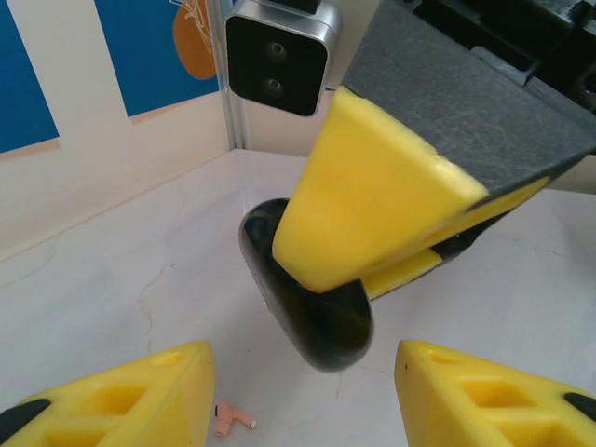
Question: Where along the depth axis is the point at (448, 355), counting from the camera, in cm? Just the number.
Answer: 7.8

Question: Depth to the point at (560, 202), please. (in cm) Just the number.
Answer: 53.0

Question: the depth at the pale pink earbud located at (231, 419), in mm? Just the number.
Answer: 265

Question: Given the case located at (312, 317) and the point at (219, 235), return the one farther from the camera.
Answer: point at (219, 235)

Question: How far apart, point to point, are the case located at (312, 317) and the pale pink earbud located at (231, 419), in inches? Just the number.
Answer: 8.8

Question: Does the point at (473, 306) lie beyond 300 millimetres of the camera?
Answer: Yes

